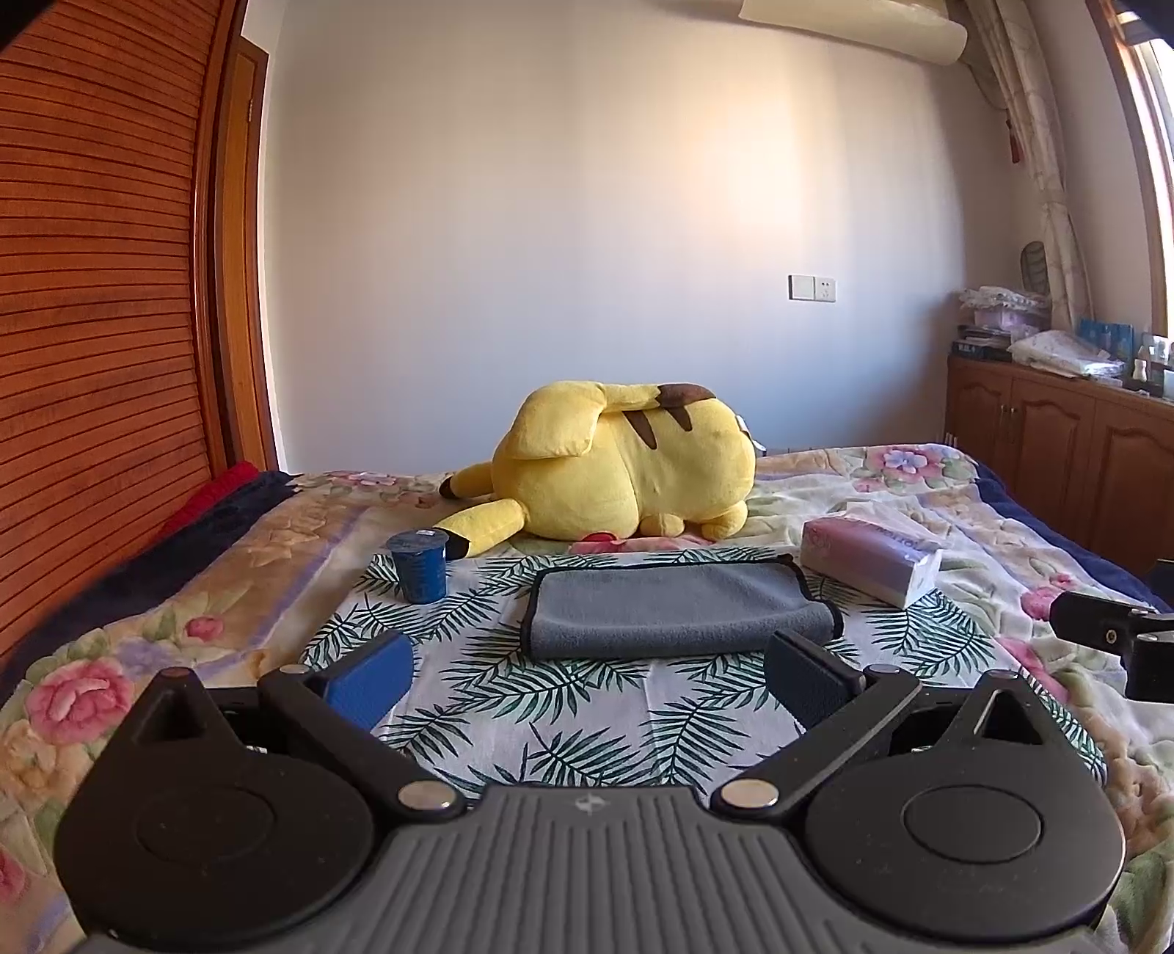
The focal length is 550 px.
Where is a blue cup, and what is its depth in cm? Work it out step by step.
Location: (420, 565)
Endpoints: (417, 530), (417, 604)
Size in the image = 604 − 530 = 74 px
Physical size ≈ 8.1 cm
Distance from the camera = focal length × physical size / size in the image = 550 × 8.1 / 74 = 60.2 cm
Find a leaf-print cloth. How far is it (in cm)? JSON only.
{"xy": [587, 719], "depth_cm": 39.5}
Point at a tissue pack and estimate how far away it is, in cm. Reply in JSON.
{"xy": [869, 561], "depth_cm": 54.6}
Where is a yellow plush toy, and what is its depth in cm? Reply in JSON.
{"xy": [616, 462], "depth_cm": 76.9}
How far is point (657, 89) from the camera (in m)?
1.423
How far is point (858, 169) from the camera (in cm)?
149.1
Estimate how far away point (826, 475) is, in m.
1.014
